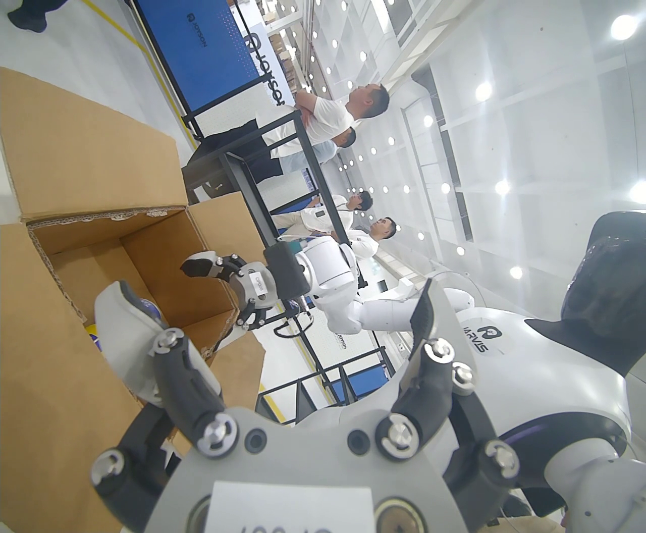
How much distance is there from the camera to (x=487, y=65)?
3.742 metres

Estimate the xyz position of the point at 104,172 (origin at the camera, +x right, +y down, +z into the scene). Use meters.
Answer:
(-0.223, -0.107, 0.251)

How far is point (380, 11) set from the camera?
4.067m

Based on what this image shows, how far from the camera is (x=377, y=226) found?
7.512 ft

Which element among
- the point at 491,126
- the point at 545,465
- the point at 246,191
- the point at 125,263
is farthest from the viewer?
the point at 491,126

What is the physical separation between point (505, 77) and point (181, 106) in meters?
4.934

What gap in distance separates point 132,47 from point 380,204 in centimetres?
582.5

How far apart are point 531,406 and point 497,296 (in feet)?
20.922

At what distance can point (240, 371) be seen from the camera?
407 mm

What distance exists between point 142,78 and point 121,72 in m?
0.365

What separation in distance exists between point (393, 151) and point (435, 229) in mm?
2253

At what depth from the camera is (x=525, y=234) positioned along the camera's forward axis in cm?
446.3

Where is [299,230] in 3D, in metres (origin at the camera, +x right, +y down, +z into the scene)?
(-0.106, -0.467, 2.809)

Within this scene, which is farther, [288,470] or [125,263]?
[125,263]

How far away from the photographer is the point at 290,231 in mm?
2827

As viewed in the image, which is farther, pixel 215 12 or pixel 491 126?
pixel 491 126

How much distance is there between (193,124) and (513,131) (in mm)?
5122

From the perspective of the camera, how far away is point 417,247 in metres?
6.688

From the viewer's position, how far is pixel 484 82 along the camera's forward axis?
391.8 centimetres

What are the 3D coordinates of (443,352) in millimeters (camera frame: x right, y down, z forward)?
(46, 28, 81)

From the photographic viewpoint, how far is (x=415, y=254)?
6683 mm

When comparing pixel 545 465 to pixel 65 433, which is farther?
pixel 545 465

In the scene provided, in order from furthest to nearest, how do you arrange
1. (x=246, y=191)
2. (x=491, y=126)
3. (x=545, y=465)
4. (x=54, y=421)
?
(x=491, y=126) > (x=246, y=191) > (x=545, y=465) > (x=54, y=421)
